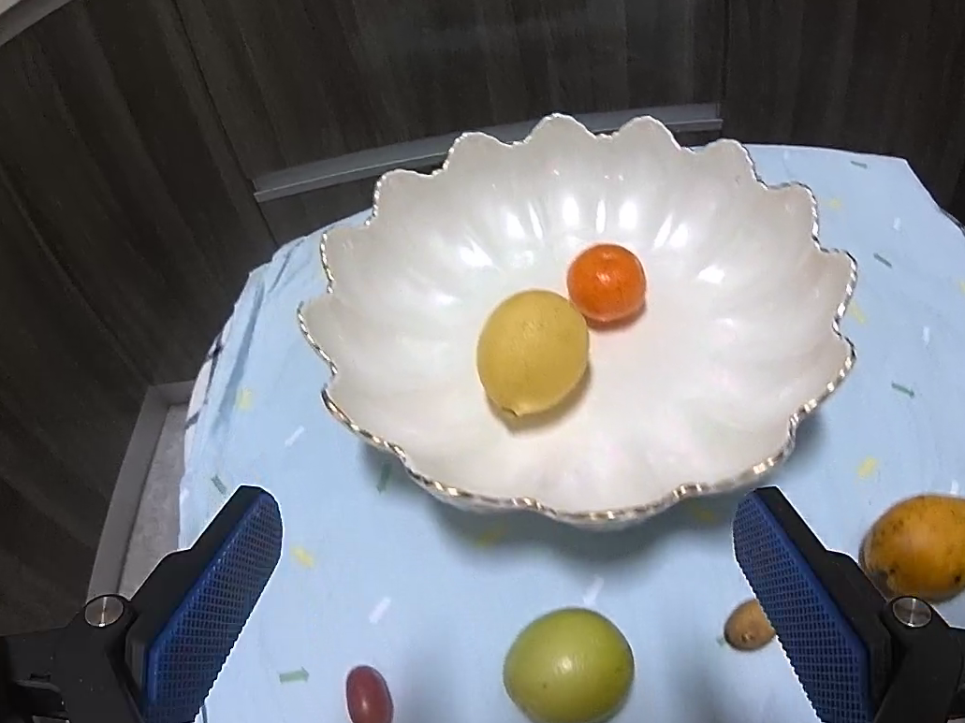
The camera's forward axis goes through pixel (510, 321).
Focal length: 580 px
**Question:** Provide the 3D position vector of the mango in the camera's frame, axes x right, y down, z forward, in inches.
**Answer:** (7.0, 3.6, 7.2)

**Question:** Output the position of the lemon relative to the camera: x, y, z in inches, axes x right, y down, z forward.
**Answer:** (0.5, 0.4, 10.4)

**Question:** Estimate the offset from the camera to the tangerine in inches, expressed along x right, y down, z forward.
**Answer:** (2.1, -1.0, 12.2)

